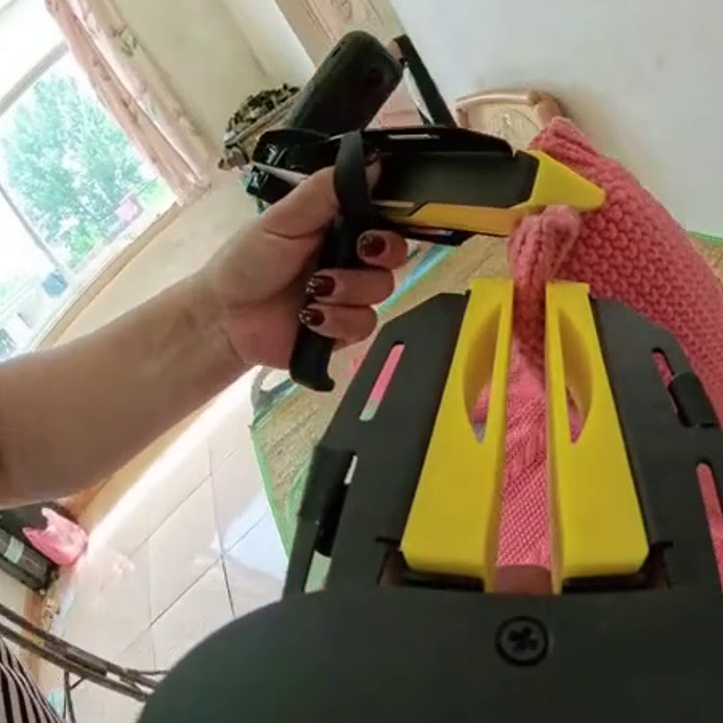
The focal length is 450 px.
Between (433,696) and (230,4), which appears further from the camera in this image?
(230,4)

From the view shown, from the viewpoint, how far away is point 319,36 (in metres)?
1.575

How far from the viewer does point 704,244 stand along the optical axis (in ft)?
1.930

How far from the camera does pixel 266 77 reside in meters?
2.447

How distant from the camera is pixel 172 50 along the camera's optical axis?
7.389 feet

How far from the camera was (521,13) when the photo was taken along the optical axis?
0.604 metres

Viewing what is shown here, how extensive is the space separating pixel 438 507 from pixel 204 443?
3017 mm

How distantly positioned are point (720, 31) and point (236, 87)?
106.34 inches

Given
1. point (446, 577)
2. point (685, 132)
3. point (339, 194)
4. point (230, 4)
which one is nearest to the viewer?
point (446, 577)

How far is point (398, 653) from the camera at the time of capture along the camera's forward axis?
0.165 ft

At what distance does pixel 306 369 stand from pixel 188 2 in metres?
3.003

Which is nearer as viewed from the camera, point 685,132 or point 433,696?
point 433,696

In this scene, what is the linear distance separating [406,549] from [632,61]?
730mm

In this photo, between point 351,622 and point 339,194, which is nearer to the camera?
point 351,622

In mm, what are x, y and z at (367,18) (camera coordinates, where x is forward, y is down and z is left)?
(1188, -1049, 61)

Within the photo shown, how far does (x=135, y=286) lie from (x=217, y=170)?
86.4 cm

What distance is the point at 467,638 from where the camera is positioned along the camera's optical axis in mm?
50

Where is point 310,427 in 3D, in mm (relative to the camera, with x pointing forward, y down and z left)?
(995, 139, 113)

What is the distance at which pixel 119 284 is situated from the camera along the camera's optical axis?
272.2 cm

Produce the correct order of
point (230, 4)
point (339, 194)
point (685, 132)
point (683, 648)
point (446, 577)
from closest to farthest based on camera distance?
point (683, 648) → point (446, 577) → point (339, 194) → point (685, 132) → point (230, 4)

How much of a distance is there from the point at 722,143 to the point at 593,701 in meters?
0.710

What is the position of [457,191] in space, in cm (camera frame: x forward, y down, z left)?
(15.4, -6.1, -3.2)

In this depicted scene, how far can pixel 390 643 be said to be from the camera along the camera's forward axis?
0.052 m
